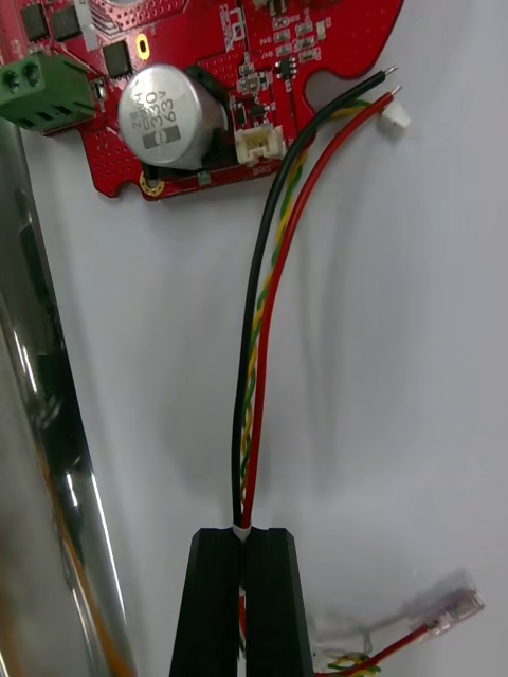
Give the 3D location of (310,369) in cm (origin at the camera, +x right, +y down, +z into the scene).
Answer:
(1.7, 0.8, 10.5)

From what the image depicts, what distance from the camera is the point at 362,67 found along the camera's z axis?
7.5 centimetres

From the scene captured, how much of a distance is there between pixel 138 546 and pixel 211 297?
81 millimetres

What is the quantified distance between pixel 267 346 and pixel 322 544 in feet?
0.202

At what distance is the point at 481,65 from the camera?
0.275 ft

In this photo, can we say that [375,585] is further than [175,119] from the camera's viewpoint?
Yes

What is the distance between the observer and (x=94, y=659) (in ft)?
0.420

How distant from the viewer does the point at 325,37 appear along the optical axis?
0.243 feet

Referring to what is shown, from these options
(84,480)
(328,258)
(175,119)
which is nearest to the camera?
(175,119)

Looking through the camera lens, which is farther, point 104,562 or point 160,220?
point 104,562

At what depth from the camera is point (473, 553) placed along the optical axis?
0.115 meters

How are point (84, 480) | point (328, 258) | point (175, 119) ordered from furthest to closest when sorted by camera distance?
point (84, 480) → point (328, 258) → point (175, 119)

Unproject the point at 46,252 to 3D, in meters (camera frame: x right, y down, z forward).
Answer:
(-0.050, -0.022, 0.105)

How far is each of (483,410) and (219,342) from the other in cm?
6.8

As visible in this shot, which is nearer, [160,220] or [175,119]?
[175,119]

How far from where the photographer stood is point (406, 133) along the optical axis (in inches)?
3.48

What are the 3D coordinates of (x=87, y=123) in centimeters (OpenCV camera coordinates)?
(-3.5, -4.7, 9.1)

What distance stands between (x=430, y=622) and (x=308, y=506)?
0.176ft

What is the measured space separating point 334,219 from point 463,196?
28 millimetres

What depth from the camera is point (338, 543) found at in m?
0.119

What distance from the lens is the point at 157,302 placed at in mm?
105

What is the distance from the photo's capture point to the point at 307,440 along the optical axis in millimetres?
111

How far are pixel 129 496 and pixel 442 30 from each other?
0.137 meters
